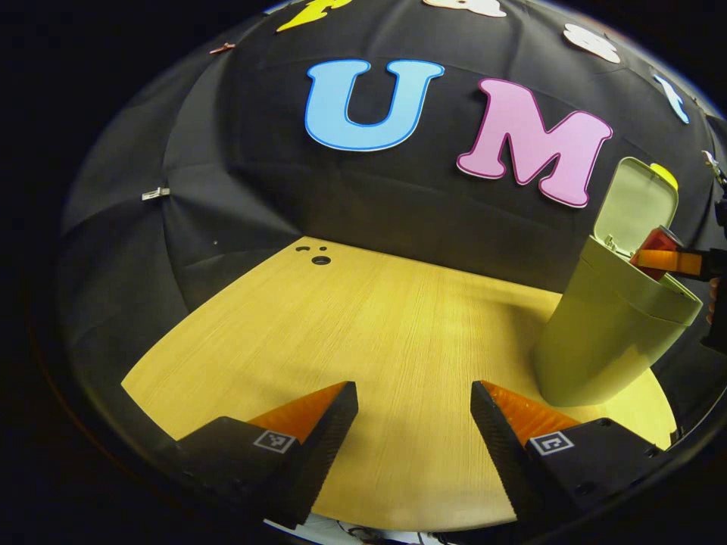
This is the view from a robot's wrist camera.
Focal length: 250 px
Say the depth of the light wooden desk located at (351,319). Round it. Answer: around 47 centimetres
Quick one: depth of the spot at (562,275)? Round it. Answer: around 54 centimetres
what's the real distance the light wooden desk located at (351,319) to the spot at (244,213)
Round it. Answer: around 53 centimetres
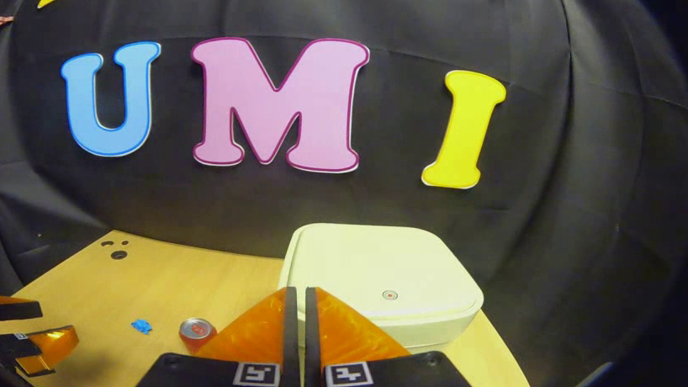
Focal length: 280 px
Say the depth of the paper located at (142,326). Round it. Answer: around 38 centimetres
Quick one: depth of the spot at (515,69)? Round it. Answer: around 48 centimetres
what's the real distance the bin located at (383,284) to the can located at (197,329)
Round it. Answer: around 31 centimetres
